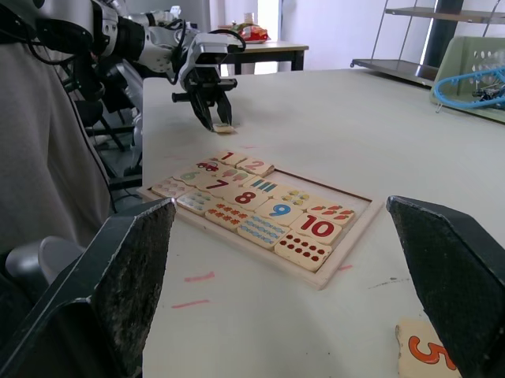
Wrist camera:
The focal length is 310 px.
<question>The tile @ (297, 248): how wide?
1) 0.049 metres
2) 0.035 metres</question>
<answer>2</answer>
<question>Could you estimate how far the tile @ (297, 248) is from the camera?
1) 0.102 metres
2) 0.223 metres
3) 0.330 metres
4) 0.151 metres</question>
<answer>2</answer>
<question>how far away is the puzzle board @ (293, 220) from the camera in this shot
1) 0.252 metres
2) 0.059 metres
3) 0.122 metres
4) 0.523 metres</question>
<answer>1</answer>
